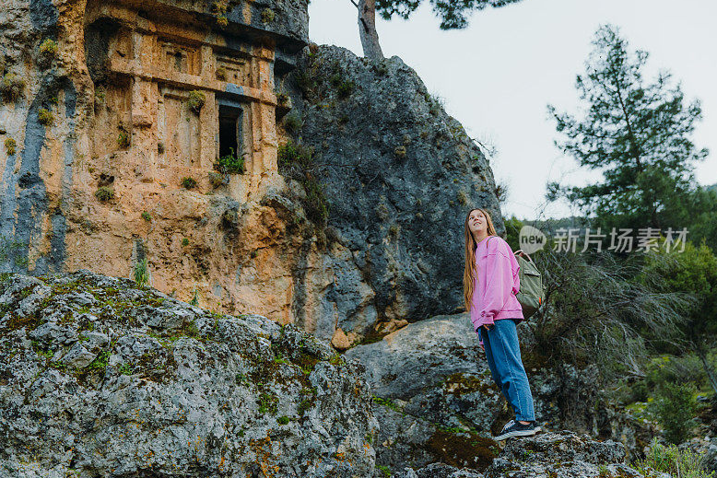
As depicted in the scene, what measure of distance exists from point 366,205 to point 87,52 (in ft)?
18.8

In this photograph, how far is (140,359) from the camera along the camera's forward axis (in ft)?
14.4

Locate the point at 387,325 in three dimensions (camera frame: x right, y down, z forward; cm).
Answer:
(55, 165, 1177)

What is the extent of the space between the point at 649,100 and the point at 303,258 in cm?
1420

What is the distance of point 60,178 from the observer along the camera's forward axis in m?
9.49

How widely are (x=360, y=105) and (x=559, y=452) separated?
950cm

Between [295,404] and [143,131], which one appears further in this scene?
[143,131]

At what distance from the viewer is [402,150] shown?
41.6 feet

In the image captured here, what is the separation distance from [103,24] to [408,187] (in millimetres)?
6357

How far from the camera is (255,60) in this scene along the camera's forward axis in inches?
474

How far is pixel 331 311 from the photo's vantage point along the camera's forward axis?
11.5 metres

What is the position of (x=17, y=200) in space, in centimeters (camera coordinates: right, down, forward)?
(-497, -57, 901)

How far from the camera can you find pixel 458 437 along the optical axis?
8546 mm

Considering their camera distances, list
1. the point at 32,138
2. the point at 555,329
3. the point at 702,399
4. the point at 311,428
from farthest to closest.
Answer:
the point at 702,399 > the point at 555,329 > the point at 32,138 > the point at 311,428

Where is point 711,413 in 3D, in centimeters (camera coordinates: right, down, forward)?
(854, 422, 1505)

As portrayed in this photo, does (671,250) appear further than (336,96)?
Yes

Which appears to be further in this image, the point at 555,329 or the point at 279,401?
the point at 555,329

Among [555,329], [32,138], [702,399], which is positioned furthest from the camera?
[702,399]

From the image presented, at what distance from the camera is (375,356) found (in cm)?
1084

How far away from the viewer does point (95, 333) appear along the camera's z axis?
4.42 metres

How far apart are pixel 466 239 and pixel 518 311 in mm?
991

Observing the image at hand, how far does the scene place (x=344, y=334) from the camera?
11.4 m

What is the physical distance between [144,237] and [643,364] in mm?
11215
